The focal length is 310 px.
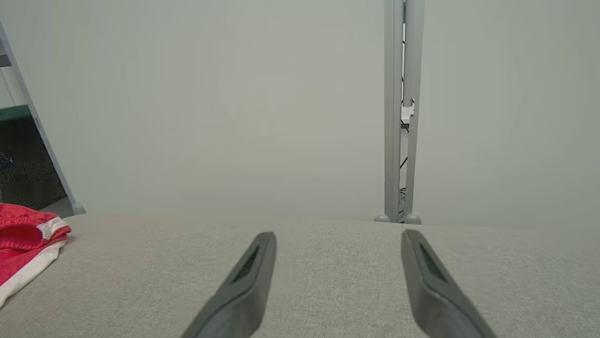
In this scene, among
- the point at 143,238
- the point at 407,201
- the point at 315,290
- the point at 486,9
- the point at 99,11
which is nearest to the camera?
the point at 315,290

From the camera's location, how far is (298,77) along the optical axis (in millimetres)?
701

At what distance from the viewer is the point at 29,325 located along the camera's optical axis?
11.82 inches

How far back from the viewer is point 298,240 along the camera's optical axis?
15.83 inches

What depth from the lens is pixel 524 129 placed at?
58.3cm

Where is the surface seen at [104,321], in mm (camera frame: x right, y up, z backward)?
(-183, -142, -291)

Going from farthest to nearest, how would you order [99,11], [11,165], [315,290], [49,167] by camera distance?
[49,167]
[11,165]
[99,11]
[315,290]

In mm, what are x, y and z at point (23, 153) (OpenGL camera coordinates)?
(-1429, 75, -1754)

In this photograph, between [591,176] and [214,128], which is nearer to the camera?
[591,176]

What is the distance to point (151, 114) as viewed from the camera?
0.851m

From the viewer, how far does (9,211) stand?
440 millimetres

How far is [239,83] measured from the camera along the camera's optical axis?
749mm

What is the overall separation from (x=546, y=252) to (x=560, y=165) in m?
0.364

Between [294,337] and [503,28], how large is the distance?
620mm

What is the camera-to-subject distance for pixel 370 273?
12.23 inches

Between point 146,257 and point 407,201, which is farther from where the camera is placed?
point 407,201

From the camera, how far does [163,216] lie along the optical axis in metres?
0.548

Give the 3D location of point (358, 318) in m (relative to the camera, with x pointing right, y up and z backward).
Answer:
(0.049, -0.129, -0.252)

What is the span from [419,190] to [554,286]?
439 mm

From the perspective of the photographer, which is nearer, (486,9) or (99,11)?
(486,9)

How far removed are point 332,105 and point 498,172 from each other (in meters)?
0.384

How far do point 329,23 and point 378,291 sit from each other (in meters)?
0.541

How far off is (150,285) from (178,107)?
0.569 m
